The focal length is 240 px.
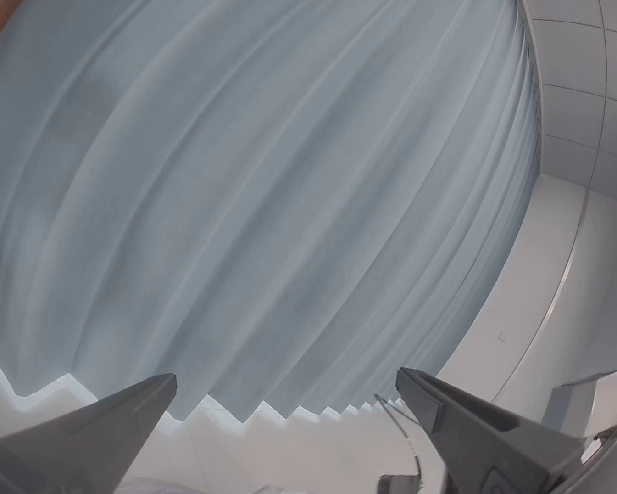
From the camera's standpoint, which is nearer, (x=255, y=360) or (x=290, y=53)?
(x=290, y=53)

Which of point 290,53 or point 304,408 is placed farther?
point 304,408

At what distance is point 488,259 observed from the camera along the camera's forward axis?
1.454 metres

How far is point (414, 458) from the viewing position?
0.947 m

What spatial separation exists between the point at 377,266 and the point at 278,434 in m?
0.659

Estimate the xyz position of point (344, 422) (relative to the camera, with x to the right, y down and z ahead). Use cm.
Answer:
(19.2, 83.5, 96.8)

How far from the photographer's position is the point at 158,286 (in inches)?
13.38

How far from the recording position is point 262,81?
0.357 meters

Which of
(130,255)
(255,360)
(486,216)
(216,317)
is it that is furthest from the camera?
(486,216)

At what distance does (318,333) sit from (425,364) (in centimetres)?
133.1

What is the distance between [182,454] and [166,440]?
52mm

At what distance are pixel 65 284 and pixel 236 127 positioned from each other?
15.02 inches

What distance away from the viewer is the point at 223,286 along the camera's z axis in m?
0.469

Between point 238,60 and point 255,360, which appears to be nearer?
point 238,60

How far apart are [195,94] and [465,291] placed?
167.2 centimetres

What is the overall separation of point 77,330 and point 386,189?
2.610 feet

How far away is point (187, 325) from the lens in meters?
0.467

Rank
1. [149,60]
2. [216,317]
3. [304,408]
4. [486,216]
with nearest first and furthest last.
[149,60], [216,317], [304,408], [486,216]

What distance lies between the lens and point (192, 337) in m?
0.464

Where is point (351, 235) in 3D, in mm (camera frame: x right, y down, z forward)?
(111, -29, 614)

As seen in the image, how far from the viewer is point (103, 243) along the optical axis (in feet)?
1.022

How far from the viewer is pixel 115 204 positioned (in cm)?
29.6

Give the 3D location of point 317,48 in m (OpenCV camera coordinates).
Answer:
(0.024, -0.358, 0.357)
